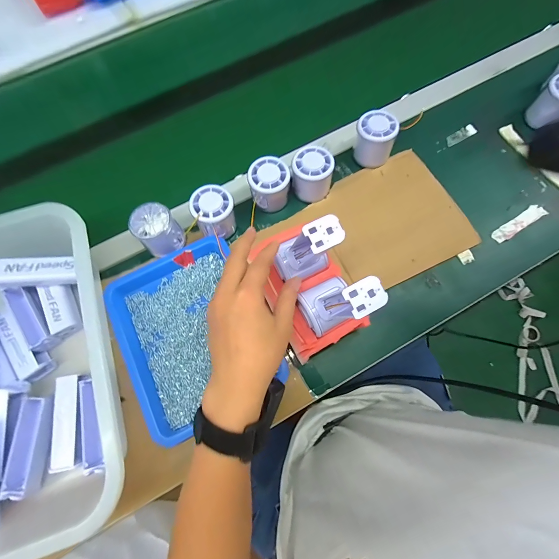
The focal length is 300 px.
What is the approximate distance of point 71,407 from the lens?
350 millimetres

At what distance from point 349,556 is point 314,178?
15.42 inches

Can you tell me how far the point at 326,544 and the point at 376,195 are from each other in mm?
412

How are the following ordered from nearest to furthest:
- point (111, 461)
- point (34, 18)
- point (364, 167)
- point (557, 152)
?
point (557, 152)
point (111, 461)
point (364, 167)
point (34, 18)

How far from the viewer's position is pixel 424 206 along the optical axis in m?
0.427

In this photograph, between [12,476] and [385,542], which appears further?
[12,476]

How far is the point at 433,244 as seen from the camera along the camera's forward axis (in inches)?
16.32

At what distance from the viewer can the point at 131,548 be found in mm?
578

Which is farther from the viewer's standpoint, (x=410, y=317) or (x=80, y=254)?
(x=410, y=317)

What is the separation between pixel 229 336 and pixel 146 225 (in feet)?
0.706

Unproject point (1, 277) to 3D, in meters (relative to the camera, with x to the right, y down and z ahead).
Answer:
(-0.334, -0.003, 0.355)

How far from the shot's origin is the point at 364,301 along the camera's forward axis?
0.771ft

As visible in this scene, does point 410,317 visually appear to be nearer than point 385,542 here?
No

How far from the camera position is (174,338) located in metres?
0.387

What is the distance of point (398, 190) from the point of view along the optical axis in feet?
1.431

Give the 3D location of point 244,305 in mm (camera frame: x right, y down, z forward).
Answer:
(-31, 23, 257)

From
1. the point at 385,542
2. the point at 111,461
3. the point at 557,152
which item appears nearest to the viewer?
the point at 557,152

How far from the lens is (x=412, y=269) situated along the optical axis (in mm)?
410

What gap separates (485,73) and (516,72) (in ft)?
0.242

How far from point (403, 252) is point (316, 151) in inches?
7.31

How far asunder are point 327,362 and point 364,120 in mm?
339

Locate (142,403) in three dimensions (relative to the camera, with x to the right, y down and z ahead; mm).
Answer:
(-162, 146, 349)

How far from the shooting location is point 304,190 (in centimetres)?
42.4
